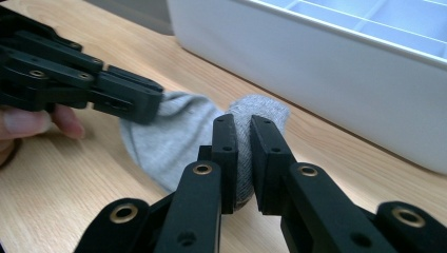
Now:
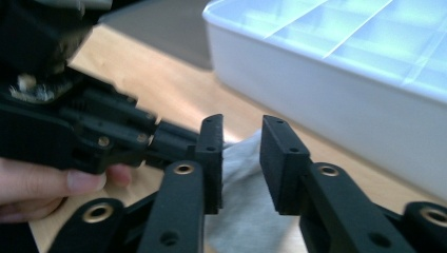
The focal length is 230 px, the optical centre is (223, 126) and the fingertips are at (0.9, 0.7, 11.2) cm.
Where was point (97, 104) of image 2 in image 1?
[33, 44]
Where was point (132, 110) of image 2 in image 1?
[75, 53]
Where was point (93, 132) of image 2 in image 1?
[24, 64]
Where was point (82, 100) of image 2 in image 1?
[15, 41]
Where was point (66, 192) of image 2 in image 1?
[6, 134]
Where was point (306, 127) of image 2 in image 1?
[270, 91]
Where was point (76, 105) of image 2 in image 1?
[7, 44]
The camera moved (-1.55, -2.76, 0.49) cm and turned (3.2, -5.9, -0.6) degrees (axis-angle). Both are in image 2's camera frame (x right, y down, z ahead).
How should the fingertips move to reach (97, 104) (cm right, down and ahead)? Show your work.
In image 1: (33, 44)
Lens distortion: small
With the camera's turn undone = (33, 44) rotated by (-3.2, 5.9, 0.6) degrees = (73, 62)
Parallax in y = 62 - 104 = -42 px
Pixels from centre = 62 - 126 = -64 px
Depth = (focal length * move down - pixels from centre * move ahead) / parallax = (230 * (-2.76) - (-64) * 0.49) / (-42) = (-634.8 - (-31.36)) / (-42) = -603.44 / (-42) = 14.4 cm
Right of the camera = (x - centre x) * depth / focal length = (97 - 223) * 14.4 / 230 = -7.9 cm
Down from the camera = (y - centre y) * depth / focal length = (104 - 126) * 14.4 / 230 = -1.4 cm
Offset = (right, down, depth) - fingertips = (-7.9, -1.4, 14.4) - (0.9, 0.7, 11.2) = (-8.8, -2.1, 3.2) cm
Would the fingertips close on that exact spot? no
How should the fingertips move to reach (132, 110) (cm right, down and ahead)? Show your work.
In image 1: (75, 53)
Lens distortion: small
With the camera's turn undone = (75, 53) rotated by (-3.2, 5.9, 0.6) degrees = (109, 69)
Parallax in y = 69 - 110 = -41 px
Pixels from centre = 69 - 126 = -57 px
Depth = (focal length * move down - pixels from centre * move ahead) / parallax = (230 * (-2.76) - (-57) * 0.49) / (-41) = (-634.8 - (-27.93)) / (-41) = -606.87 / (-41) = 14.8 cm
Right of the camera = (x - centre x) * depth / focal length = (132 - 223) * 14.8 / 230 = -5.9 cm
Down from the camera = (y - centre y) * depth / focal length = (110 - 126) * 14.8 / 230 = -1.0 cm
Offset = (right, down, depth) - fingertips = (-5.9, -1.0, 14.8) - (0.9, 0.7, 11.2) = (-6.8, -1.7, 3.6) cm
Would the fingertips close on that exact spot? no
